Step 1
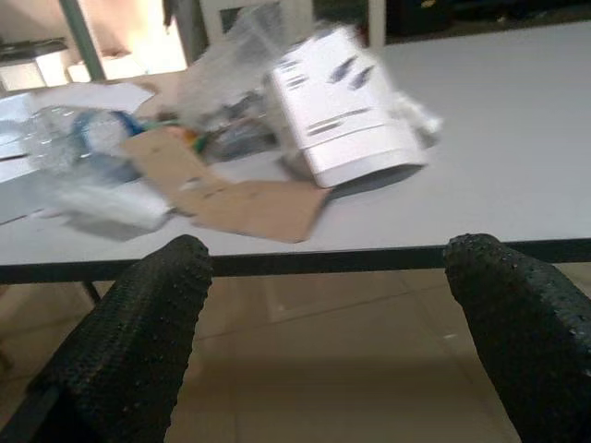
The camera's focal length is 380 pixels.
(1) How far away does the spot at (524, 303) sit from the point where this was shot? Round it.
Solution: 0.07 meters
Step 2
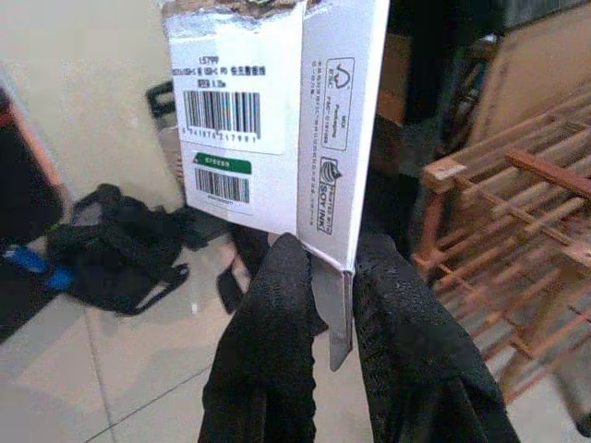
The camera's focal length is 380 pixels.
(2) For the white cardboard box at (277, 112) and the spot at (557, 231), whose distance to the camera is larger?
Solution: The spot at (557, 231)
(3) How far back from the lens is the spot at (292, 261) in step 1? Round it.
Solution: 0.22 meters
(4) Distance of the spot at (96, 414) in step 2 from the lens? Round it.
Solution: 0.77 meters
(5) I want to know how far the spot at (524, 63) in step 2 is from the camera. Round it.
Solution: 0.62 meters
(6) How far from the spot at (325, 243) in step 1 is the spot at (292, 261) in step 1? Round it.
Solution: 0.02 meters
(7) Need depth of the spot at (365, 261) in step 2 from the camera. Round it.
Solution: 0.08 meters
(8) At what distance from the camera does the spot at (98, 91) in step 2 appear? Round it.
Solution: 0.90 meters
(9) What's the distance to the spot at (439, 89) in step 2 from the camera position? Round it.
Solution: 0.53 meters
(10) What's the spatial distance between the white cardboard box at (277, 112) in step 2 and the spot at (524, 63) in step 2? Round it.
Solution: 0.68 meters
